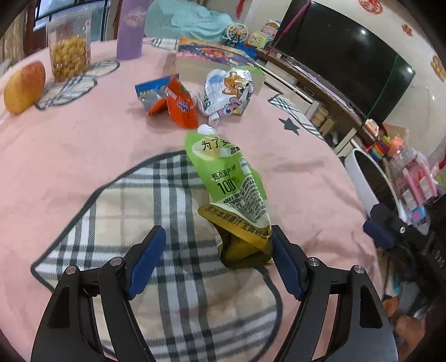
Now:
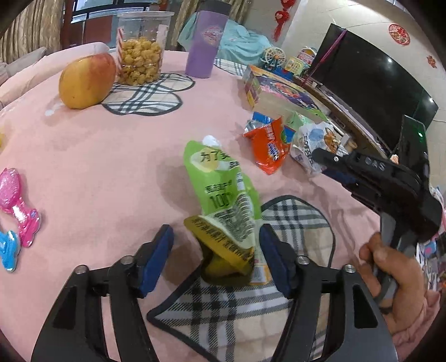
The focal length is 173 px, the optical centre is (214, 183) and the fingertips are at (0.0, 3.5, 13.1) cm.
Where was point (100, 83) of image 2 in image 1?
[31, 88]
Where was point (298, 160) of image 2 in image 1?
[197, 107]
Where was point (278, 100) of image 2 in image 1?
[197, 62]
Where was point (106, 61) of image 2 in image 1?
[34, 69]
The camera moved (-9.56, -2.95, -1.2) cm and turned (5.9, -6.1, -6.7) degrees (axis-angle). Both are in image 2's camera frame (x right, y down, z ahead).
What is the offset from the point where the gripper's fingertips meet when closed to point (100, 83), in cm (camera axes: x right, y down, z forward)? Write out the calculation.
Match in image 1: (31, 88)
Lens distortion: too large to triangulate
Estimated depth ≈ 16.4 cm
Right of the camera ≈ -15.3 cm
Down from the camera ≈ -13.4 cm
From the fingertips = (right, down, depth) - fingertips = (-15.3, -13.4, 16.4) - (0.0, 3.5, 13.1) = (-15.3, -16.9, 3.3) cm
Between the fingers? no
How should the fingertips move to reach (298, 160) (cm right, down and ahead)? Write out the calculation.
Match in image 1: (197, 107)
Lens distortion: too large to triangulate
Estimated depth ≈ 21.0 cm
Right of the camera ≈ 11.2 cm
Down from the camera ≈ -3.1 cm
From the fingertips = (right, down, depth) - fingertips = (11.2, -3.1, 21.0) - (0.0, 3.5, 13.1) = (11.2, -6.6, 7.9) cm
Between the fingers? no
